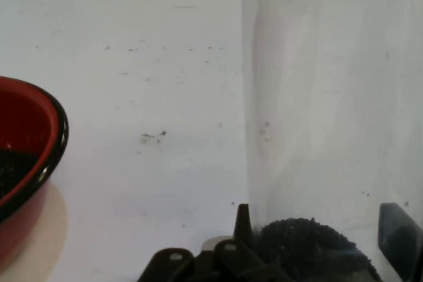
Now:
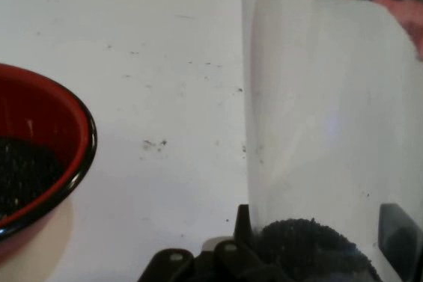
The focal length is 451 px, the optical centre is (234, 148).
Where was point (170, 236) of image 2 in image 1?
[170, 229]
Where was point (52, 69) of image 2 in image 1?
[48, 78]
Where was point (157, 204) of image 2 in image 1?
[156, 197]
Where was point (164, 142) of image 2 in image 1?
[163, 133]
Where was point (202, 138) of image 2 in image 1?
[204, 122]
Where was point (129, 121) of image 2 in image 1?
[126, 117]
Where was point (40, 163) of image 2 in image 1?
[20, 168]
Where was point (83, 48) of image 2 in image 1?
[81, 53]
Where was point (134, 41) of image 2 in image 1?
[132, 38]
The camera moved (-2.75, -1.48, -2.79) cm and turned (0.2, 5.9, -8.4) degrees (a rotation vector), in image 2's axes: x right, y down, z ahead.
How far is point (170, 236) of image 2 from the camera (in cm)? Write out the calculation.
Same point in image 1: (170, 229)
Lens distortion: small
With the camera's turn undone = (170, 229) rotated by (-0.2, -5.9, 8.4) degrees = (110, 218)
Parallax in x = 110 - 170 = -60 px
Pixels from centre = 110 - 234 = -124 px
Depth = (focal length · move right - pixels from centre · move ahead) / parallax = (451 · (-2.75) - (-124) · (-2.79)) / (-60) = (-1240.25 - 345.96) / (-60) = -1586.21 / (-60) = 26.4 cm
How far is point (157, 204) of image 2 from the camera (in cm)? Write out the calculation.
Same point in image 1: (156, 197)
Lens distortion: small
With the camera's turn undone = (156, 197) rotated by (-0.2, -5.9, 8.4) degrees = (101, 184)
Parallax in x = 101 - 157 = -56 px
Pixels from centre = 101 - 234 = -133 px
Depth = (focal length · move right - pixels from centre · move ahead) / parallax = (451 · (-2.75) - (-133) · (-2.79)) / (-56) = (-1240.25 - 371.07) / (-56) = -1611.32 / (-56) = 28.8 cm
